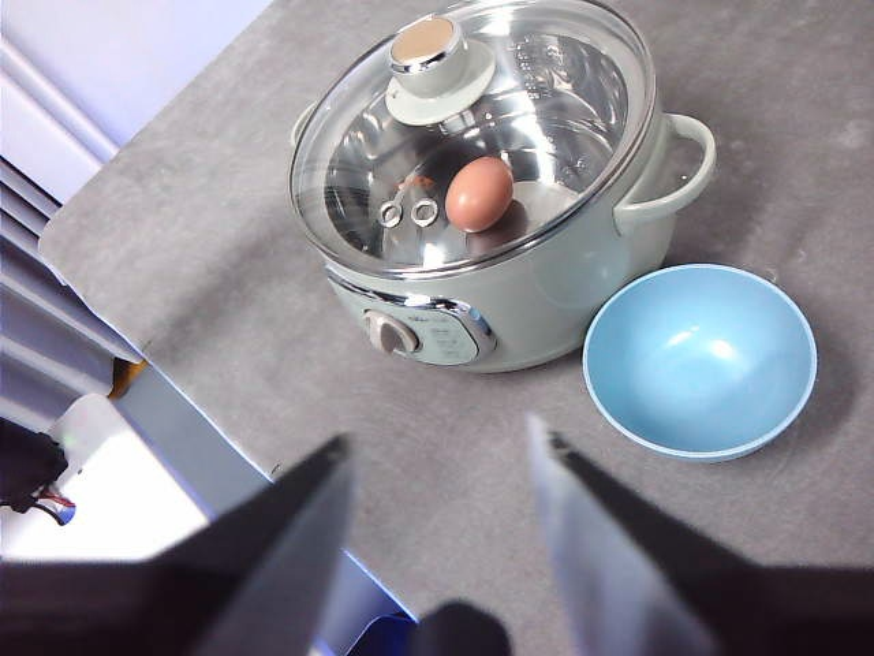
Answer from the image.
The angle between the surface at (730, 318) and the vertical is 35°.
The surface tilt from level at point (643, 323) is 61°.
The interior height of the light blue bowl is 5 centimetres.
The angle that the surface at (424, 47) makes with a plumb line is 86°.
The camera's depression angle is 52°.
